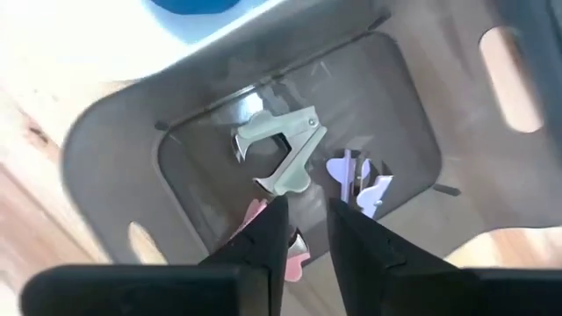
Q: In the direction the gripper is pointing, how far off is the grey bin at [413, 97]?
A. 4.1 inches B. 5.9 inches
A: A. 4.1 inches
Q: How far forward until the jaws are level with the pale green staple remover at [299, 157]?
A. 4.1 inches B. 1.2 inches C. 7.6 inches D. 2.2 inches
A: D. 2.2 inches
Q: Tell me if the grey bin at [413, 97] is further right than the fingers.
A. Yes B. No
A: A. Yes
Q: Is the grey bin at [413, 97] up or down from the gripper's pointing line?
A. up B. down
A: A. up
